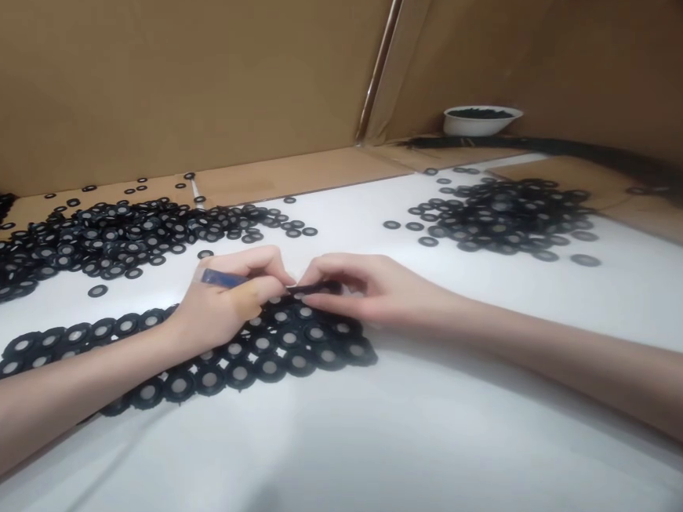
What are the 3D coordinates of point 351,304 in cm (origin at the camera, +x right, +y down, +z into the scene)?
(0.5, 4.6, 19.5)

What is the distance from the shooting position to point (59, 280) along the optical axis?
188 mm

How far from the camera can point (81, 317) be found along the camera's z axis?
0.558ft

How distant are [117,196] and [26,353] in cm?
32.1

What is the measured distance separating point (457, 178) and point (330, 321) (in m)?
0.380

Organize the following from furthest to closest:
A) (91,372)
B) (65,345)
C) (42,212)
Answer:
(42,212)
(65,345)
(91,372)

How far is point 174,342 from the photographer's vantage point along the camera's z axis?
0.135 m

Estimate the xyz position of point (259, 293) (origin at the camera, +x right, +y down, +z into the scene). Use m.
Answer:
(-0.052, 0.033, 0.155)

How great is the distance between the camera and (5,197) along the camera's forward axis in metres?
0.256

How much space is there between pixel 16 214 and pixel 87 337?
34.8 cm

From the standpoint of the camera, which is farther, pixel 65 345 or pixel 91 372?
pixel 65 345

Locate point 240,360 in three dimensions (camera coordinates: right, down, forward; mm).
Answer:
(-75, 107, 180)

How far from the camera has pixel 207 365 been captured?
0.170 meters

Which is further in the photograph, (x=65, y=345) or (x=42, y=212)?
(x=42, y=212)

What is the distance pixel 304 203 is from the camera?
1.207 ft

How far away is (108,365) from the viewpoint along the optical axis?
0.369 feet

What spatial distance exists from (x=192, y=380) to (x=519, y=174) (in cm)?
55.6

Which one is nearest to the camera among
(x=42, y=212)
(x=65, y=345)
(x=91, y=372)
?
(x=91, y=372)

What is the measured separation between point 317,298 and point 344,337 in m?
0.045

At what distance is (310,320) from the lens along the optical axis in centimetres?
22.0

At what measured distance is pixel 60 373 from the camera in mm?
101

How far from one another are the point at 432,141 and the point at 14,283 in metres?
0.722
